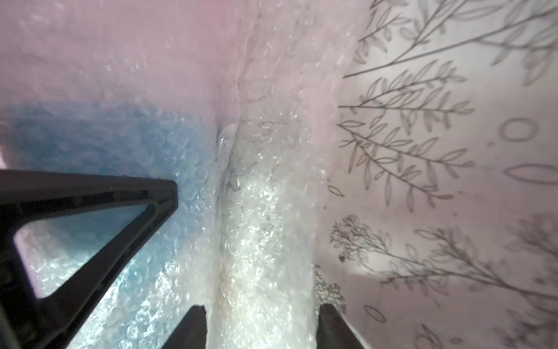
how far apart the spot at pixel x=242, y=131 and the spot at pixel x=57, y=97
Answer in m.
about 0.077m
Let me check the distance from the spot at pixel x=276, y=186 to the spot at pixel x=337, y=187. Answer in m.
about 0.031m
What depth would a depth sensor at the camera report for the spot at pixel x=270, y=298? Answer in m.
about 0.123m
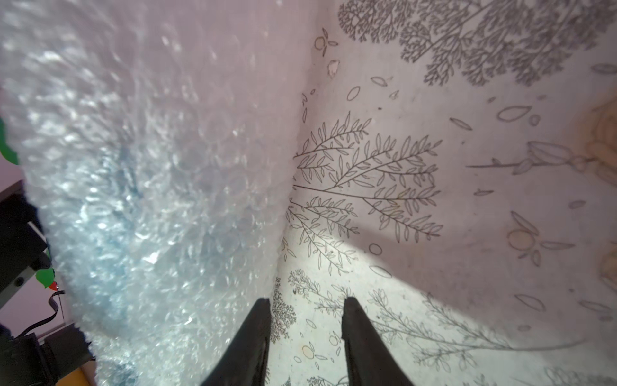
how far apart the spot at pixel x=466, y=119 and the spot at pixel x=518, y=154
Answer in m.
about 0.021m
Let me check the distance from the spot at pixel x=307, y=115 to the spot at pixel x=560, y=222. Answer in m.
about 0.110m
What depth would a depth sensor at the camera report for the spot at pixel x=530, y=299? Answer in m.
about 0.084m
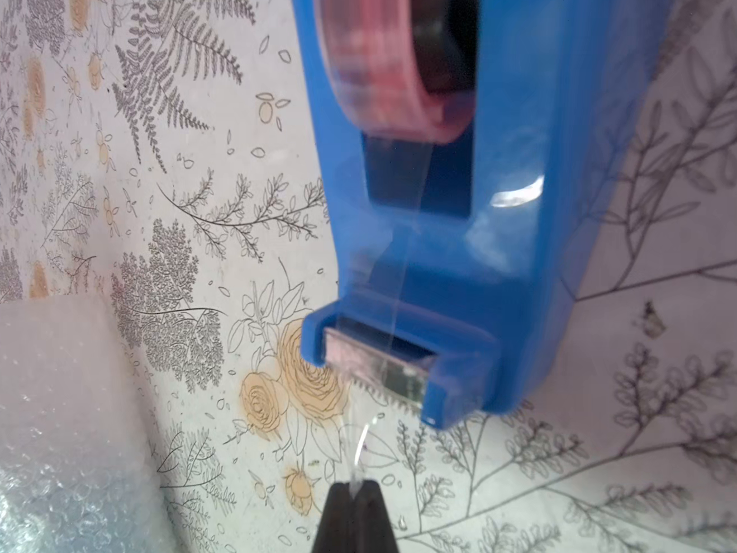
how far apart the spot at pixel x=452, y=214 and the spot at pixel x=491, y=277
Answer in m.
about 0.013m
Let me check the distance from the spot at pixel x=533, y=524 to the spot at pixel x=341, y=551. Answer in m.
about 0.063m
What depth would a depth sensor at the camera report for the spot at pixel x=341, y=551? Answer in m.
about 0.069m
